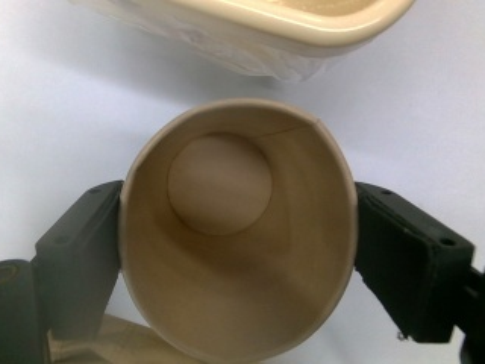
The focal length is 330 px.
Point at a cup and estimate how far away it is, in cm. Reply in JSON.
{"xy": [234, 228], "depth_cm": 16.8}
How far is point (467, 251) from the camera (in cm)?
6.3
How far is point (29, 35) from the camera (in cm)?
24.4
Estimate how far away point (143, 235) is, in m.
0.105
